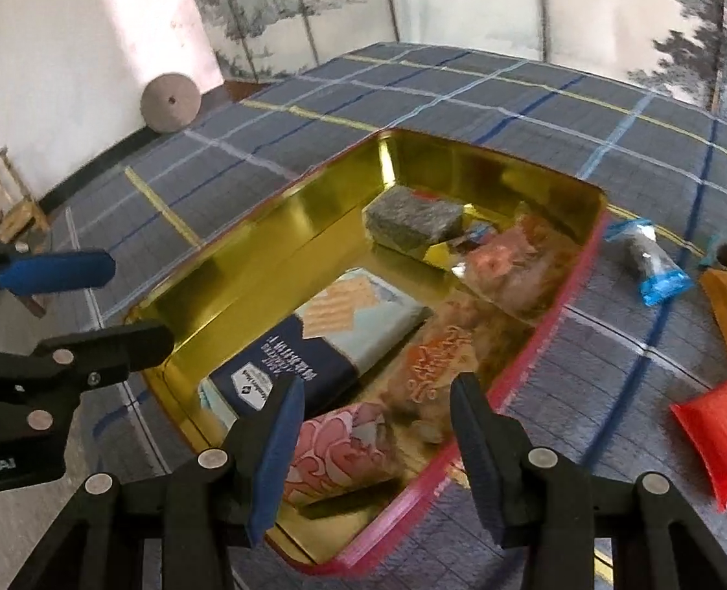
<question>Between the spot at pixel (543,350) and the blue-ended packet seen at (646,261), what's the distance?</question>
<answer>90 millimetres</answer>
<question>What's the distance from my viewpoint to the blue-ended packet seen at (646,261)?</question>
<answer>194 millimetres</answer>
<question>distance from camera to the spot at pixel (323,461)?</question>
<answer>145 millimetres</answer>
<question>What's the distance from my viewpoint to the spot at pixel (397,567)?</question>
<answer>134 millimetres</answer>
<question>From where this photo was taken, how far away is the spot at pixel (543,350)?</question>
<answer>189 millimetres</answer>
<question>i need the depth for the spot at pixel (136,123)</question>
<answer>2459 millimetres</answer>
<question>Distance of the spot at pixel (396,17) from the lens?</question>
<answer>1066 millimetres</answer>
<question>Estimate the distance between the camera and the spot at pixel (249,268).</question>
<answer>249 millimetres</answer>
